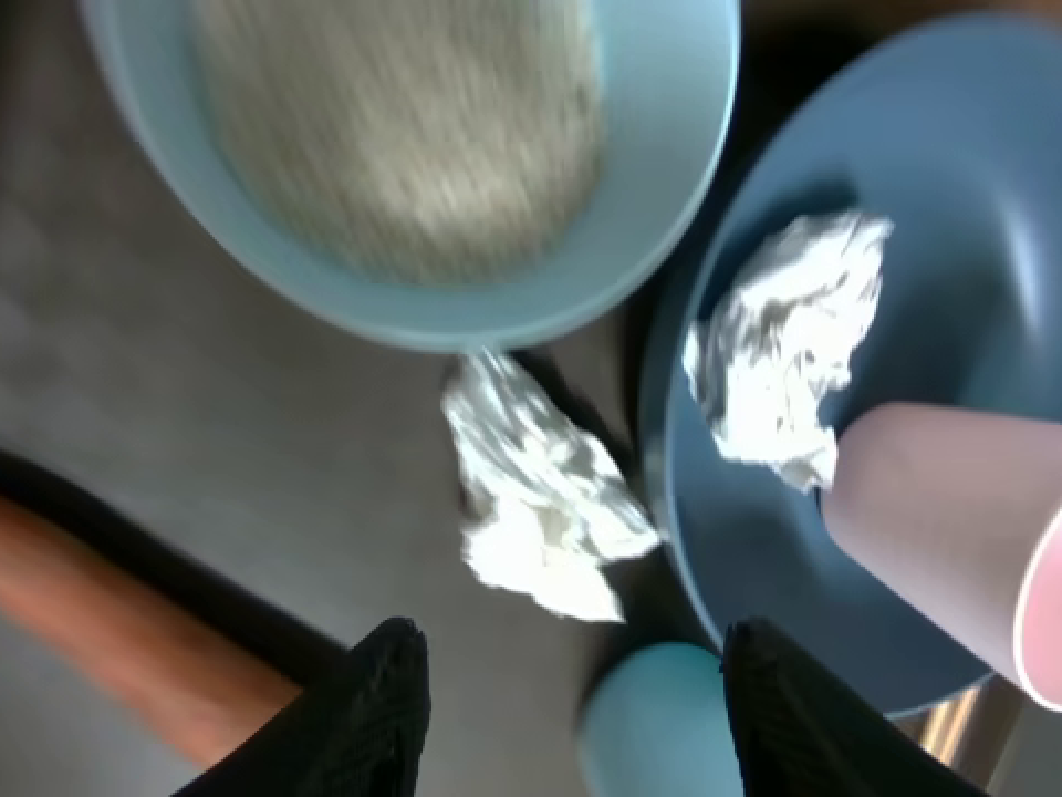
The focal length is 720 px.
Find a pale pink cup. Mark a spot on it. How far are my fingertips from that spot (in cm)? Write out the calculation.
Where the fingertips would meet: pixel (562, 654), depth ≈ 9.5 cm
Pale pink cup: pixel (1023, 521), depth ≈ 17.4 cm
Forward = object depth - fingertip depth = 17.4 - 9.5 = 7.9 cm
Right of the fingertips ≈ 11.1 cm
Down from the fingertips ≈ -0.4 cm
Total distance = √(forward² + right² + down²) = √(7.9² + 11.1² + (-0.4)²) = 13.6 cm
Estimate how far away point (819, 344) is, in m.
0.205
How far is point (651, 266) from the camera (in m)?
0.151
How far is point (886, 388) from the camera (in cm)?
25.3
